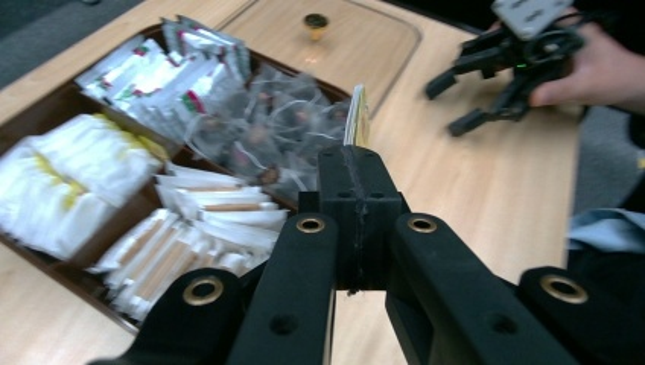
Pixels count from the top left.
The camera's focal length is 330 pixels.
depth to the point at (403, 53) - 0.45 meters.
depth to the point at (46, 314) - 0.25 meters.
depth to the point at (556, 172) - 0.36 meters.
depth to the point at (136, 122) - 0.29 meters.
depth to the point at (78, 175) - 0.27 meters.
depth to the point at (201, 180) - 0.26 meters.
